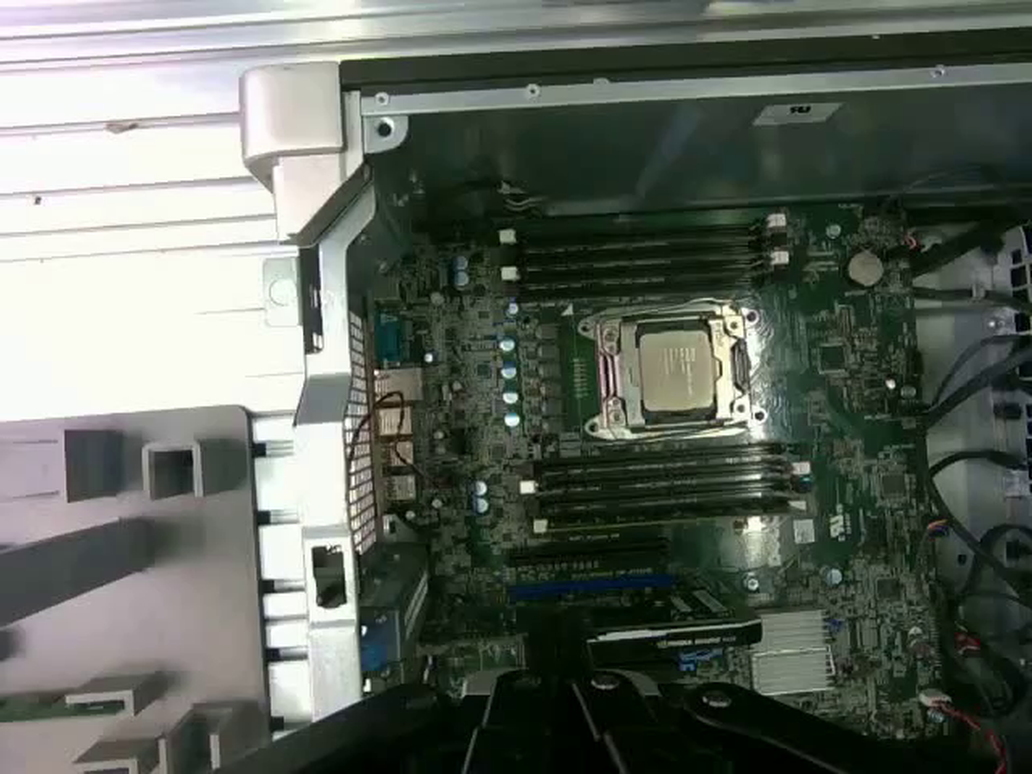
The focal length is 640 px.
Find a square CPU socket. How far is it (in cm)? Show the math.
Position in the image: (679, 379)
Edges: (674, 329), (680, 411)
Size in the image = sqrt((680 - 674)^2 + (411 - 329)^2) = 82 px
True size ≈ 4.6 cm
Depth = focal length * true size / size in the image = 640 * 4.6 / 82 = 35.9 cm
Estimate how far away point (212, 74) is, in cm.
37.7
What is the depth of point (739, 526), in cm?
35.8
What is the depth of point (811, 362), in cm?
36.2
